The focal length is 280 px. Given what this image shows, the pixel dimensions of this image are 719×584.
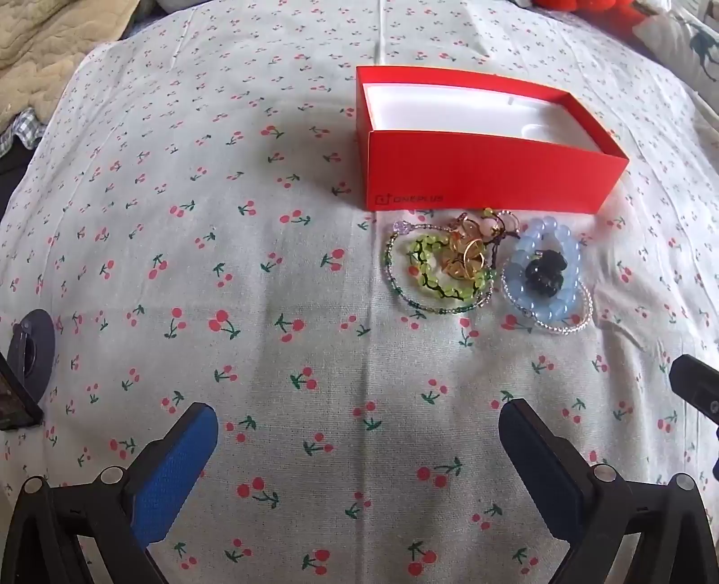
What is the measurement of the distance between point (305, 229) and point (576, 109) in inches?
9.25

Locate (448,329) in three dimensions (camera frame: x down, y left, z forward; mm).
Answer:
(13, -44, 161)

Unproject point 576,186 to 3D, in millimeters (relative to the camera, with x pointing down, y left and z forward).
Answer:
(-77, -145, 177)

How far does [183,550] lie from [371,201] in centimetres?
21.5

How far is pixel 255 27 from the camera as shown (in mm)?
326

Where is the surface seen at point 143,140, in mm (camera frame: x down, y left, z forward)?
(-155, 208, 239)

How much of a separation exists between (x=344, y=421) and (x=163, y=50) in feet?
1.907

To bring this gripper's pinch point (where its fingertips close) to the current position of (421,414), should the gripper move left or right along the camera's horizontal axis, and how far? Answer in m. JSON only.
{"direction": "right", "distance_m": 0.027}

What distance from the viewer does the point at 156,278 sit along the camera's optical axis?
0.575ft

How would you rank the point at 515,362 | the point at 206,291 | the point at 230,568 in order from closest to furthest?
the point at 230,568, the point at 515,362, the point at 206,291

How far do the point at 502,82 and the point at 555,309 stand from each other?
17.5 cm

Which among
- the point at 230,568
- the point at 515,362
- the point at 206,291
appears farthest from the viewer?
the point at 206,291

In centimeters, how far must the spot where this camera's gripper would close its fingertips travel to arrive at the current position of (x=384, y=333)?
3.6

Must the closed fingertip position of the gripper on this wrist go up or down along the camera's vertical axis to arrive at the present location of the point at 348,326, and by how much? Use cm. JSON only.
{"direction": "up", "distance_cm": 2.3}

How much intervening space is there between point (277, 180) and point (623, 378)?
24.5 cm

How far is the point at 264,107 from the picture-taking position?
9.50 inches

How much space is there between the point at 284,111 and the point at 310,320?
0.613 ft

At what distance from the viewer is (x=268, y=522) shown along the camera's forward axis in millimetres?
116

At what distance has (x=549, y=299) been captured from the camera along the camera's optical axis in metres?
0.167

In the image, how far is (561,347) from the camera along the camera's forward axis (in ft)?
0.497

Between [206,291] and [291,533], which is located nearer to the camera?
[291,533]

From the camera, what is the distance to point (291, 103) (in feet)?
0.794

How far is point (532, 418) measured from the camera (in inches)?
3.49

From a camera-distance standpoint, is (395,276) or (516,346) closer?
(516,346)

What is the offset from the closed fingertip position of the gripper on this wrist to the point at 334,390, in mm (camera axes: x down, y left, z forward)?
(5, 11, 13)

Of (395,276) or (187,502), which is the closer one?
(187,502)

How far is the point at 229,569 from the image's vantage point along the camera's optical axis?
0.103 meters
